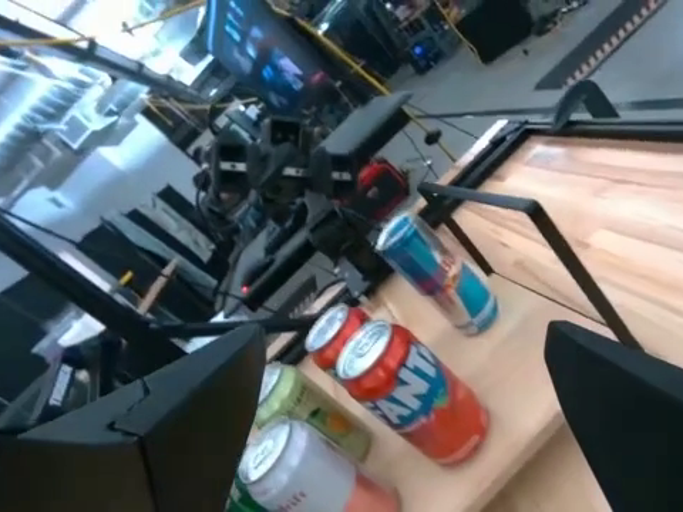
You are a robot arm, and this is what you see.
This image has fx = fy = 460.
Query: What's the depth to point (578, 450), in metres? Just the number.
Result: 0.34
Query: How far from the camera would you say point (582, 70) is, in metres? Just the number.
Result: 2.95
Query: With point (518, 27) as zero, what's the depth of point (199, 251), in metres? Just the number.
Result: 0.77
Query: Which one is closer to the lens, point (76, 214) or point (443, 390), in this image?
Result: point (443, 390)
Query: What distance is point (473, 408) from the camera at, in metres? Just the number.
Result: 0.35
